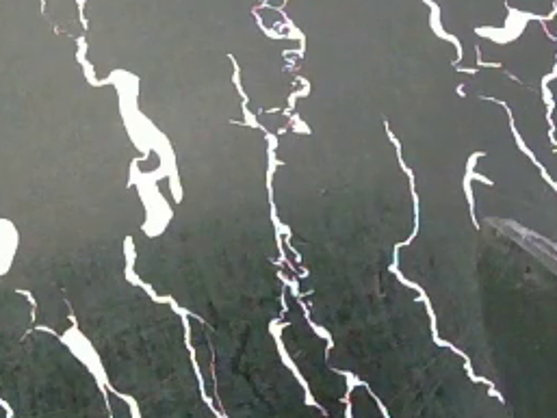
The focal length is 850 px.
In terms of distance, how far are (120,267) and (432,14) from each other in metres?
0.114

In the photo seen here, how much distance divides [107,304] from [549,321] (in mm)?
126

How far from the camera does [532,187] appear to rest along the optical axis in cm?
22.2

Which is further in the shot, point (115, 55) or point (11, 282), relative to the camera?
point (115, 55)

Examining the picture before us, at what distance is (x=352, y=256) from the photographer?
0.217 metres

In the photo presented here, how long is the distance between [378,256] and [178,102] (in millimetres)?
70

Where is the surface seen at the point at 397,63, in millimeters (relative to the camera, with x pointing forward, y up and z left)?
(238, 41, -33)

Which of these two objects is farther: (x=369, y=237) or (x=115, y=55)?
(x=115, y=55)

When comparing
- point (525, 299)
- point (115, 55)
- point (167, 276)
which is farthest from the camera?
point (115, 55)

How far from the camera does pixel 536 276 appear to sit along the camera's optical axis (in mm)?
121

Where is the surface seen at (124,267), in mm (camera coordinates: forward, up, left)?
(217, -15, 39)

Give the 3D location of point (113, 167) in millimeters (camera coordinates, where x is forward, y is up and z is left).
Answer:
(228, 11, 45)

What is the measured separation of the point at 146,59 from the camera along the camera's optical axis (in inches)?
9.50

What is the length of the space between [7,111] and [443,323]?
0.131 meters

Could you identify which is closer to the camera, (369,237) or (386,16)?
(369,237)

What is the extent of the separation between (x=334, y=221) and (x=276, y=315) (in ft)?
0.094

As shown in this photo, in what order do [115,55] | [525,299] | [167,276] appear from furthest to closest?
[115,55], [167,276], [525,299]

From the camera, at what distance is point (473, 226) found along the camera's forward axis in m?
0.219

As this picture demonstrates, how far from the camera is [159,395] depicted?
0.205m

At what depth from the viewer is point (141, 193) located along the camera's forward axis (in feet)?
0.739

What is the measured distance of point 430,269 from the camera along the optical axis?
0.215m

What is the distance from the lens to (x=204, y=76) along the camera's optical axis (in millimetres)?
238

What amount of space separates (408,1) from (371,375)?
0.357 feet
